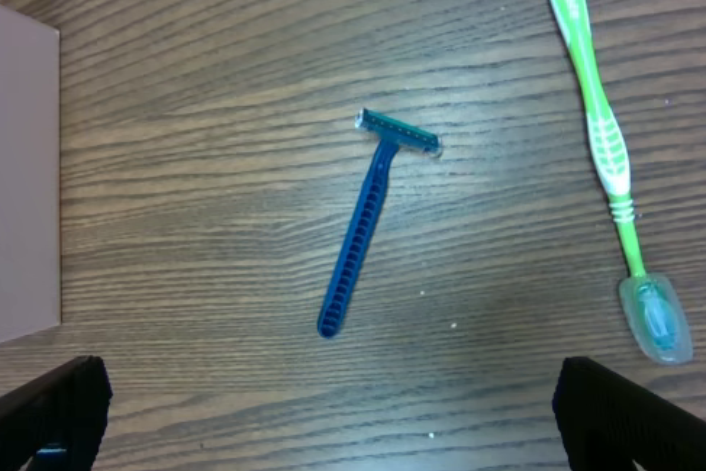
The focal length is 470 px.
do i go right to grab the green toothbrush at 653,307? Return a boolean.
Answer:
true
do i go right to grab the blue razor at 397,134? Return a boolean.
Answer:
true
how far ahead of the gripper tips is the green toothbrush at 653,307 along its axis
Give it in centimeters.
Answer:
8.6 centimeters
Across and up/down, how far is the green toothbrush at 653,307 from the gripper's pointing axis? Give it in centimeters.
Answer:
right: 13.3 centimeters / down: 4.3 centimeters
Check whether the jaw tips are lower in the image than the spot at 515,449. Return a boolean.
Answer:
false
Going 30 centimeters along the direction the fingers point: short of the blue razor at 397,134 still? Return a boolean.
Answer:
false
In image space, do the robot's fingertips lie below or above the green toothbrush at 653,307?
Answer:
below
